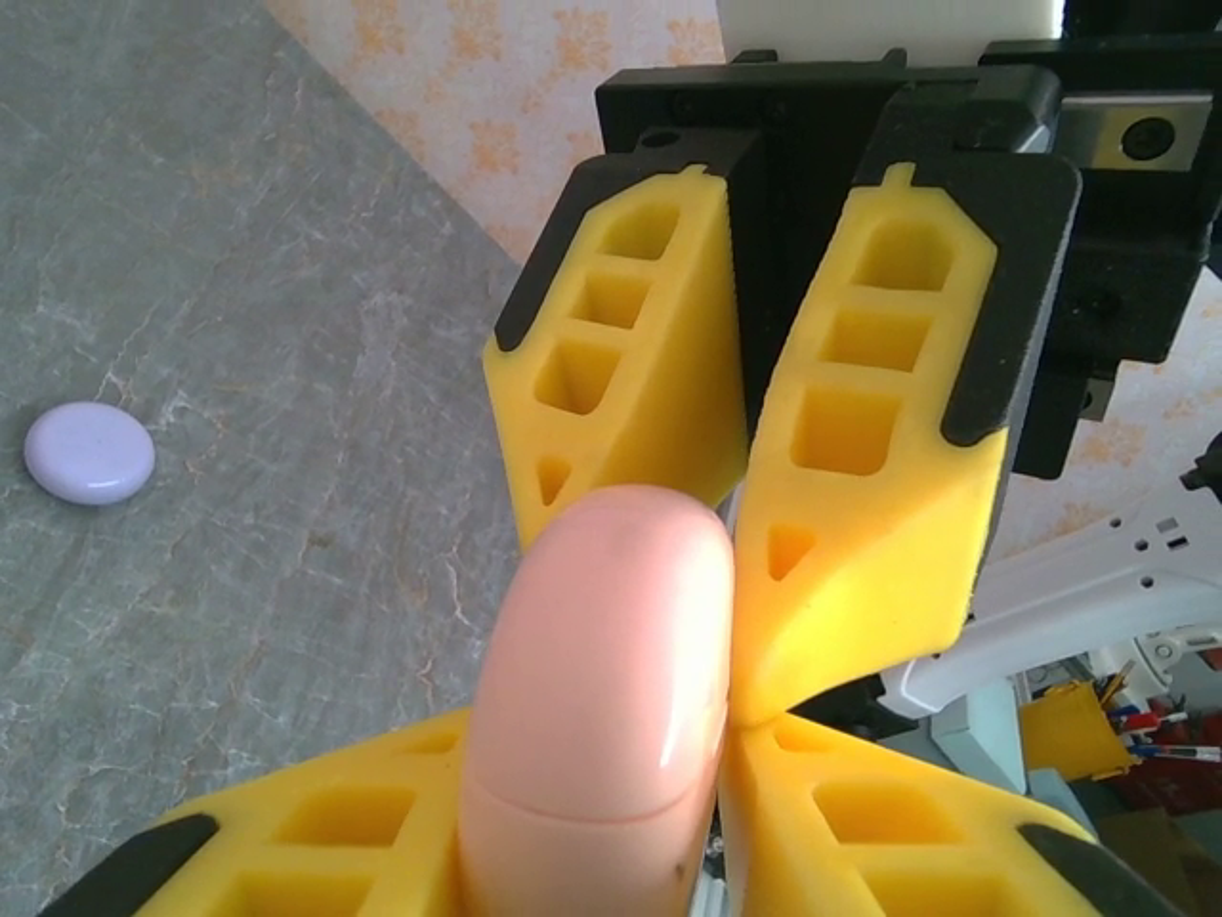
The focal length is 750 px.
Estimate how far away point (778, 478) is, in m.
0.081
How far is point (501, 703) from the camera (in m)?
0.060
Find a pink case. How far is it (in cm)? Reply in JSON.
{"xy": [602, 688], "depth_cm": 5.7}
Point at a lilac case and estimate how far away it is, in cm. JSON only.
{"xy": [90, 455], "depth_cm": 33.0}
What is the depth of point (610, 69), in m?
0.618
